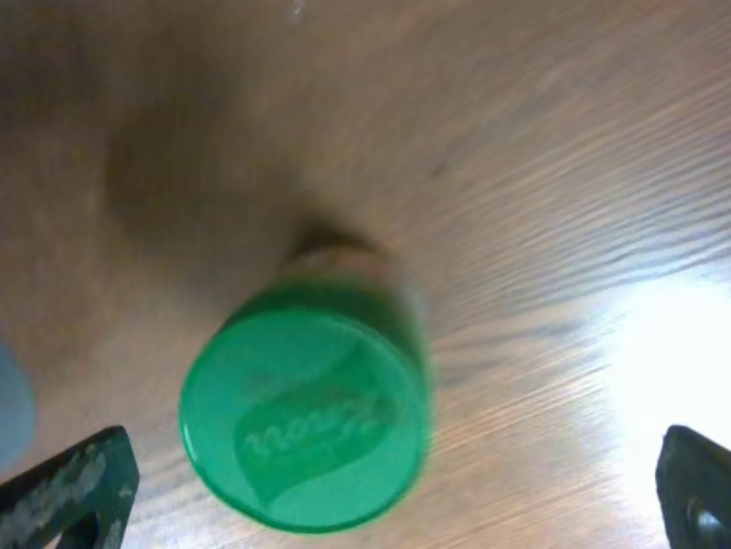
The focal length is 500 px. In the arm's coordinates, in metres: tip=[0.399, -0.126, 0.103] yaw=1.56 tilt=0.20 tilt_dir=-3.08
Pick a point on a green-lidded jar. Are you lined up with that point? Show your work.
Green-lidded jar: pixel (306, 409)
Where the gripper would land: (402, 384)
Error right in the picture ≈ -0.024 m
Error up in the picture ≈ -0.007 m
Picture right, in the arm's axes = (cos(yaw), sin(yaw)) = (cos(1.56), sin(1.56)) = (0.011, 1.000)
Picture up, in the arm's axes = (-sin(yaw), cos(yaw)) = (-1.000, 0.011)
Move = error right × picture right + error up × picture up = -0.024 × (0.011, 1.000) + (-0.007) × (-1.000, 0.011) = (0.007, -0.024) m
New position = tip + move = (0.399, -0.126) + (0.007, -0.024) = (0.406, -0.150) m
Distance to move = √(0.007² + (-0.024)²) = 0.025 m
Lined up (within 0.02 m)? 0.025 ≥ 0.02, so no
